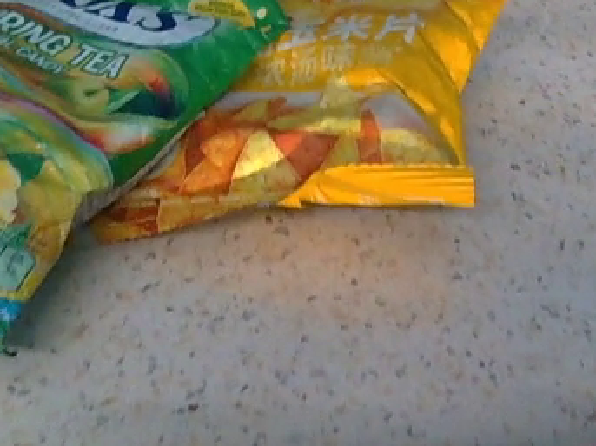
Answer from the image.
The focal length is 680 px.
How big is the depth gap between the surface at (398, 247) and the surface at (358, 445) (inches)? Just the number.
1.8

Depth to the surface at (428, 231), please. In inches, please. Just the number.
9.0

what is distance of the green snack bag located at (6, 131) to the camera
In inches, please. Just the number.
8.2

